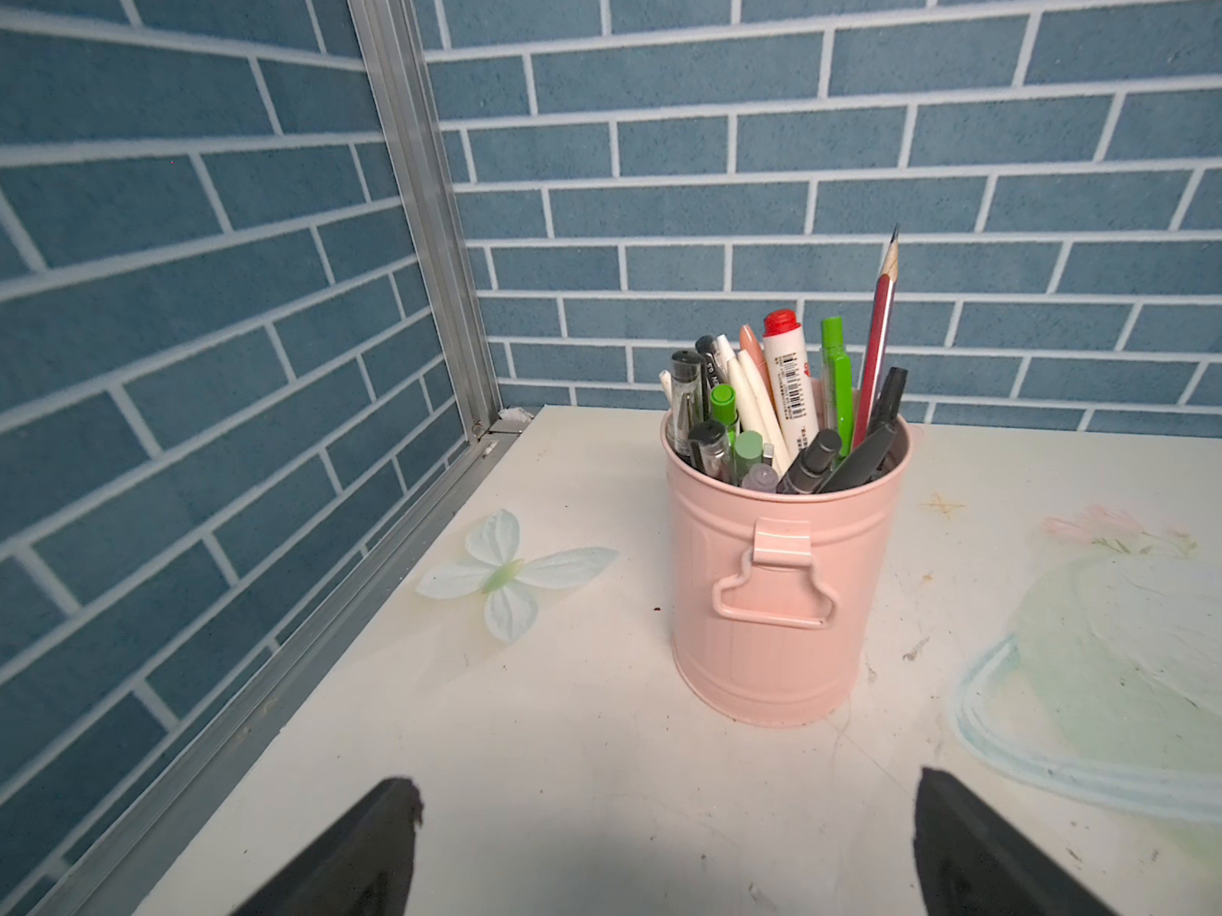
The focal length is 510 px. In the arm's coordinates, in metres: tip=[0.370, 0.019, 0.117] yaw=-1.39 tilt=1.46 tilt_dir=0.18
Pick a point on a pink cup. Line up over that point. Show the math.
Pink cup: at (778, 560)
Going straight down, the gripper lands: below the image
Offset right in the image ≈ 0.037 m
Offset up in the image ≈ 0.076 m
Image right, in the arm's axes = (cos(yaw), sin(yaw)) = (cos(-1.39), sin(-1.39)) = (0.180, -0.984)
Image up, in the arm's axes = (-sin(yaw), cos(yaw)) = (0.984, 0.180)
Move = offset right * image right + offset up * image up = 0.037 * (0.180, -0.984) + 0.076 * (0.984, 0.180) = (0.081, -0.023) m
New position = tip + move = (0.370, 0.019) + (0.081, -0.023) = (0.451, -0.004) m
Distance to move = sqrt(0.081^2 + (-0.023)^2) = 0.084 m
Lined up to begin with (within 0.02 m)? 0.084 >= 0.02, so no
